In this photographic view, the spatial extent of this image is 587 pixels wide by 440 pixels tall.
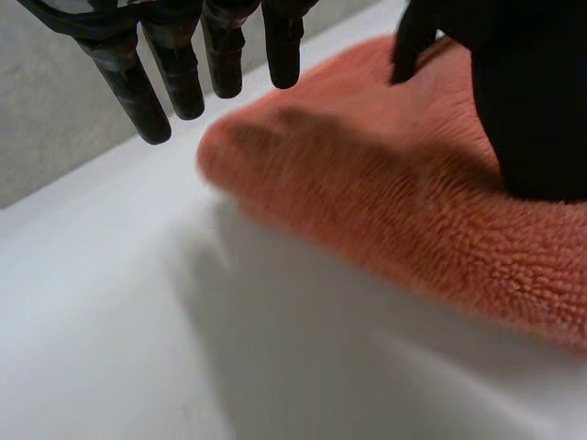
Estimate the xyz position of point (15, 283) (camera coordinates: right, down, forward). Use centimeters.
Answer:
(-22.0, 4.8, 28.1)

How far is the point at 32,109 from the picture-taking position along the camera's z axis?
0.487 metres

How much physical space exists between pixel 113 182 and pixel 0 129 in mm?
235

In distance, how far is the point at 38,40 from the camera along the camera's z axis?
46.8cm

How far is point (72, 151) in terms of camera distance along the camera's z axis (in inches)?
20.77

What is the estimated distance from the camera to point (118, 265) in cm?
26.5

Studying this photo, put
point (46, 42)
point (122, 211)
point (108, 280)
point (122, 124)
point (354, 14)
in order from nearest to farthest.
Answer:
point (108, 280)
point (122, 211)
point (46, 42)
point (122, 124)
point (354, 14)

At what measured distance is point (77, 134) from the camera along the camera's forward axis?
52.4cm

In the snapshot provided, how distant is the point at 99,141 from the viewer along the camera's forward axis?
1.776ft

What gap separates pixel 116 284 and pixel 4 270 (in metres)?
0.131

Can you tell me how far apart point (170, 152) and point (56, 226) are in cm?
13.5

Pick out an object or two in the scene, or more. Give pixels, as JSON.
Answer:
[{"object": "towel", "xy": [385, 183]}]

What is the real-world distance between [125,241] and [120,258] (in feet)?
0.068

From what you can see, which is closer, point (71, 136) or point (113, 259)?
point (113, 259)

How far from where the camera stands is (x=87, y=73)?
507mm

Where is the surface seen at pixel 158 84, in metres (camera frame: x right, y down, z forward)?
(-0.212, -0.216, 0.558)

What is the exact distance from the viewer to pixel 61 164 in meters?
0.525

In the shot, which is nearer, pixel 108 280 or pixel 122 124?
pixel 108 280
